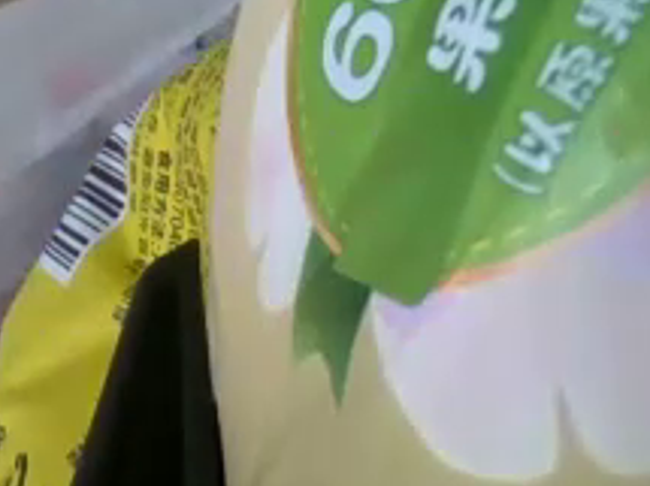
The point at (222, 430) sits 8.1 cm from the camera.
The real-world distance between the point at (125, 463) and the point at (222, 430) is approximately 0.9 cm.
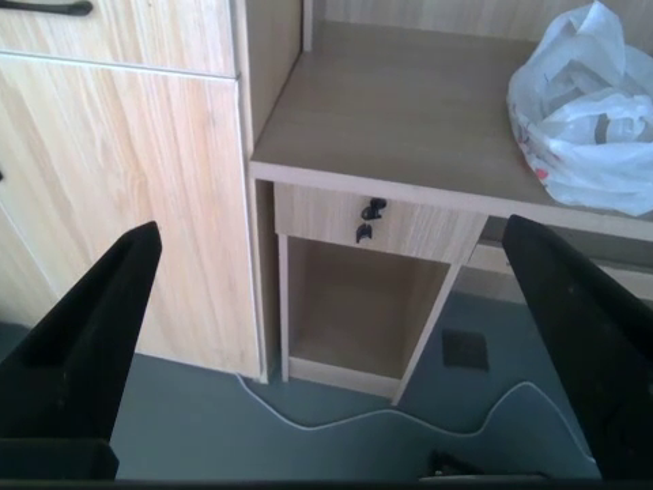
The point at (601, 340) sits 9.5 cm from the camera.
The real-world distance between the point at (252, 447) and the point at (255, 253) is approximately 52.3 cm.
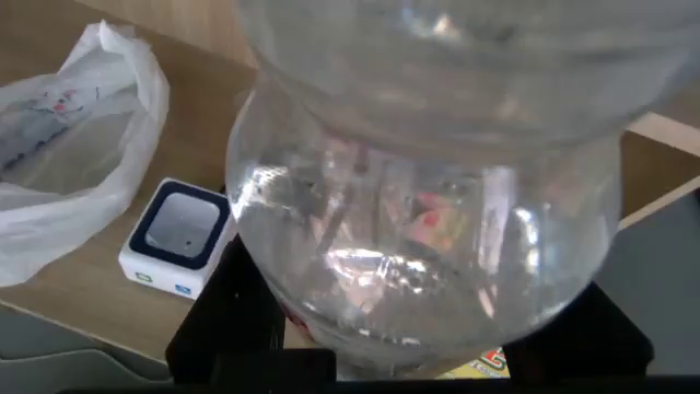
The point at (104, 247) sits 42.7 cm from the camera.
The real-world distance between the point at (209, 125) and the point at (105, 138) is approximately 14.3 cm.
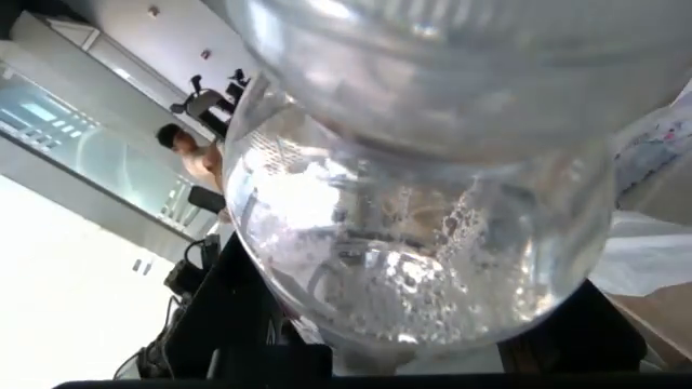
The point at (640, 257) sits 40.1 cm from the camera.
The real-world distance between the point at (664, 249) and the point at (647, 304) is approximately 7.9 cm.
